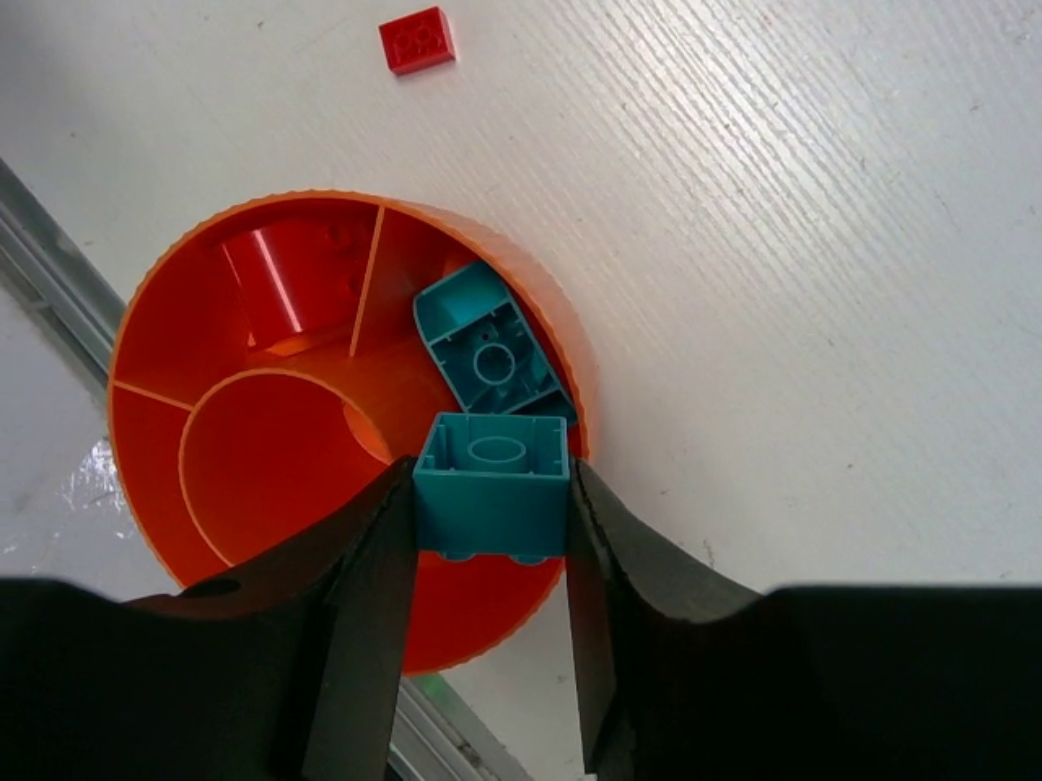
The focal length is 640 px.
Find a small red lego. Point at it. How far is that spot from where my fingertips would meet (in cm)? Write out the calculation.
Where the fingertips would meet: pixel (494, 470), depth ≈ 14.9 cm
Small red lego: pixel (417, 41), depth ≈ 23.3 cm
Forward = object depth − fingertip depth = 23.3 − 14.9 = 8.4 cm
Right of the fingertips ≈ -3.2 cm
Down from the fingertips ≈ -14.9 cm
Distance = √(forward² + right² + down²) = √(8.4² + (-3.2)² + (-14.9)²) = 17.4 cm
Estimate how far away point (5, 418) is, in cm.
31.4
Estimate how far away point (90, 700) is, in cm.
3.8
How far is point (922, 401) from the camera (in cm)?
24.0
